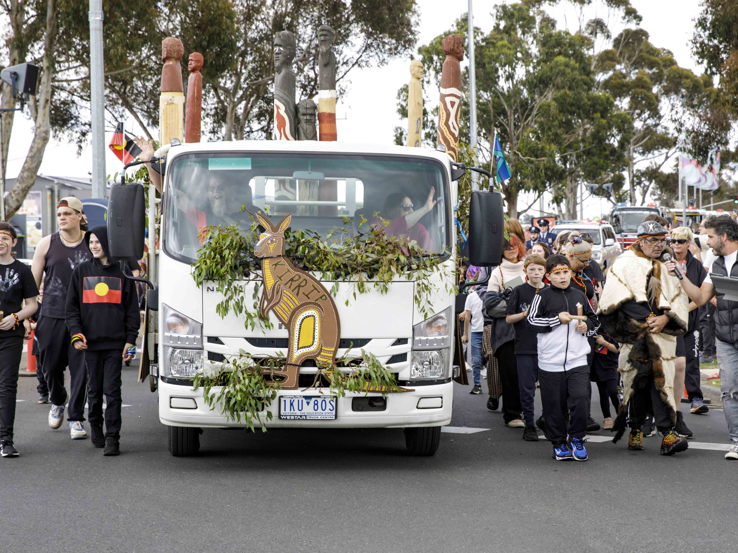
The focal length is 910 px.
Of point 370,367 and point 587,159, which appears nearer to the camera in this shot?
point 370,367

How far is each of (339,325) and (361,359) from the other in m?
0.29

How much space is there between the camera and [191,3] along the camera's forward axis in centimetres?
2808

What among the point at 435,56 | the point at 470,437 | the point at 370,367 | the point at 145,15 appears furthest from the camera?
the point at 435,56

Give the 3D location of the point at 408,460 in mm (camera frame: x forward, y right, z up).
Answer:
(7051, 311, -1434)

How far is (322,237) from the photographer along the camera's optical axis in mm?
6547

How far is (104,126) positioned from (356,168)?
1108 cm

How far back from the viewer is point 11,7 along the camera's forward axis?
82.5 ft

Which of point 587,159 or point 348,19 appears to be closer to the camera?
point 348,19

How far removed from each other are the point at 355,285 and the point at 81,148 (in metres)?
28.4

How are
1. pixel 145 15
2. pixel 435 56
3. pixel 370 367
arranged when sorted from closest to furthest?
pixel 370 367 → pixel 145 15 → pixel 435 56

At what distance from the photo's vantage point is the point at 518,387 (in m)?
8.45

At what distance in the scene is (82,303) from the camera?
7221mm

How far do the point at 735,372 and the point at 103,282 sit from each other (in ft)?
16.6

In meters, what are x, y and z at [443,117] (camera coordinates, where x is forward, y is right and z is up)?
(9.84, 0.81, 1.73)

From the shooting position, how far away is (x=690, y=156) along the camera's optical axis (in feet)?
105

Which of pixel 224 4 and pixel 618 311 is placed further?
pixel 224 4

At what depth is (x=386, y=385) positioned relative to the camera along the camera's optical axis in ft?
21.0

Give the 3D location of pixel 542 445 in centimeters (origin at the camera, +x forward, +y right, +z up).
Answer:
(768, 148, -144)

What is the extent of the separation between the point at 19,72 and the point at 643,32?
4171 centimetres

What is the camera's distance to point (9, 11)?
2563 cm

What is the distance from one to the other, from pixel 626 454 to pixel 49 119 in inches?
941

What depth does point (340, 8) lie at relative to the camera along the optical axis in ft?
107
